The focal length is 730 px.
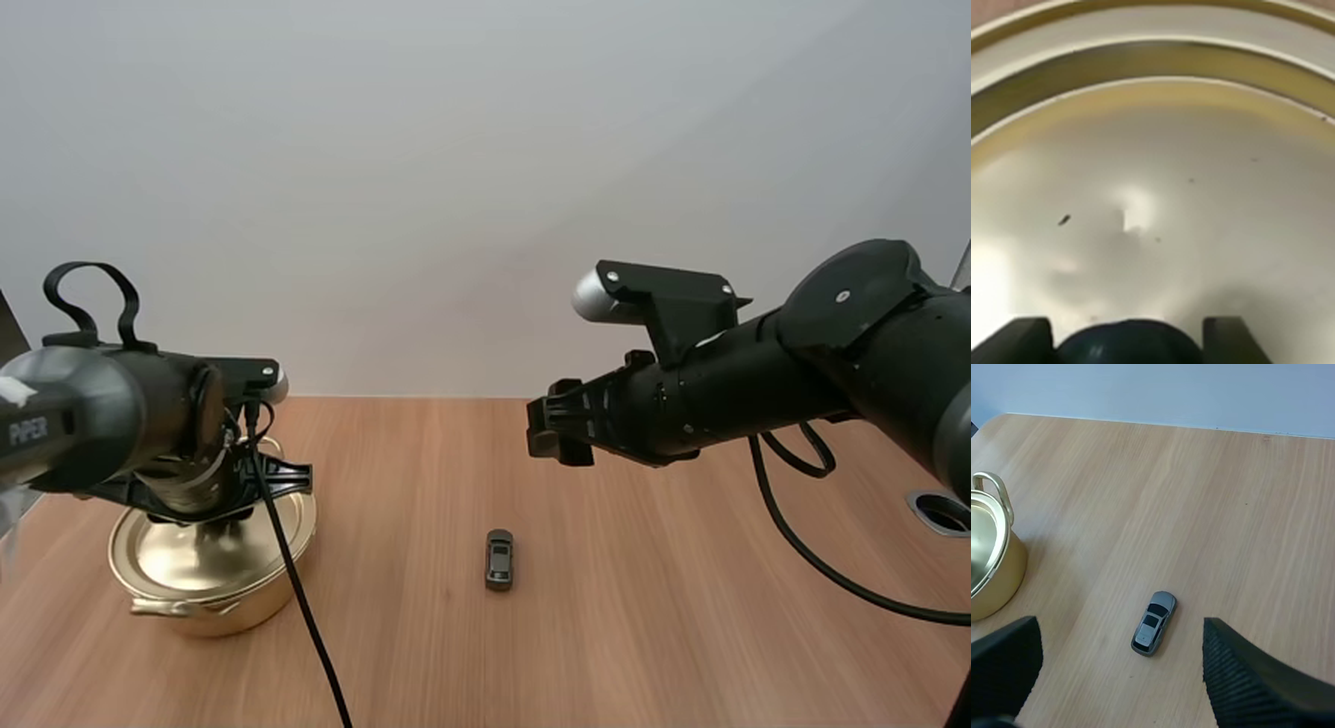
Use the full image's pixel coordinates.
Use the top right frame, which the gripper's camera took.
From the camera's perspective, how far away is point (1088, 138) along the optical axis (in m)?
0.148

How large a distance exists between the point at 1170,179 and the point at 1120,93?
22 millimetres

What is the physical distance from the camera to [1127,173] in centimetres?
14.4

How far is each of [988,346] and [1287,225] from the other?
59 millimetres

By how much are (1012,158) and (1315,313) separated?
6.7 centimetres

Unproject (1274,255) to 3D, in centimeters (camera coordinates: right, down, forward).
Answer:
(2.3, 1.4, 13.5)

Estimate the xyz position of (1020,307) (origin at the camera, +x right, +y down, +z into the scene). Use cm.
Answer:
(-2.5, 2.4, 14.2)

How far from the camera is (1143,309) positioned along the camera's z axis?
13.7cm

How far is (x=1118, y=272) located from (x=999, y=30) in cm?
5.6

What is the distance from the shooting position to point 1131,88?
15.0cm

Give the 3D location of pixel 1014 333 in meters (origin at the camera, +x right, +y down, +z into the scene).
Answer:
(-0.021, 0.023, 0.114)

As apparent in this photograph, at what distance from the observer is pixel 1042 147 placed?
14.9 cm

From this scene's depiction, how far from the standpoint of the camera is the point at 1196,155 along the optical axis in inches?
5.63

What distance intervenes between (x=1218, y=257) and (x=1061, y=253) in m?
0.031

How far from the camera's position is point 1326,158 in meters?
0.139

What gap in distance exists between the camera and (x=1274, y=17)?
144 millimetres

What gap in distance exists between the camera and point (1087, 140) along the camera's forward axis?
148 millimetres
